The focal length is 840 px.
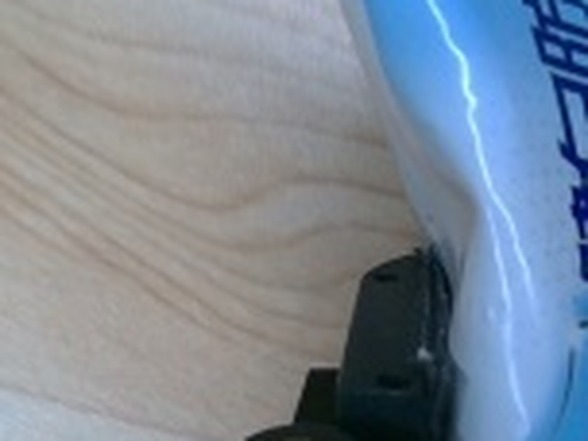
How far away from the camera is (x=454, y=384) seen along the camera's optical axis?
7.9 centimetres

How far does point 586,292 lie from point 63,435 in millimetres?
79

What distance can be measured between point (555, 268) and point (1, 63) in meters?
0.091

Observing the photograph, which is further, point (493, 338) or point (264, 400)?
point (264, 400)

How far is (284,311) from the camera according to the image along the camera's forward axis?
4.79 inches

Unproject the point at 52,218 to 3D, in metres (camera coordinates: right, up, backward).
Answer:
(-0.033, 0.000, -0.128)

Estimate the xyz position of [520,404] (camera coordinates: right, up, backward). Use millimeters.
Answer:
(21, -17, -75)

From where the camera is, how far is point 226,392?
0.396ft

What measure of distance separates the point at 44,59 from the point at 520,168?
3.20 inches

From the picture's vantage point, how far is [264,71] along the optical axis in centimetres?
12.8

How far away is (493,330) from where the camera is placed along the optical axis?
0.250ft

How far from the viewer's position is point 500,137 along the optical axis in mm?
77

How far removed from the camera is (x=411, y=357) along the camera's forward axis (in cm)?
8.0

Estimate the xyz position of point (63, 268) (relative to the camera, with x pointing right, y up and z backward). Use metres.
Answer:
(-0.032, -0.007, -0.127)

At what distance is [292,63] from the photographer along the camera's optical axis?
127mm

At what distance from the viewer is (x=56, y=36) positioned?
133 mm

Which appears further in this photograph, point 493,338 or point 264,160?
point 264,160

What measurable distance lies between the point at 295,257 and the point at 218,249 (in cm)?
1.1
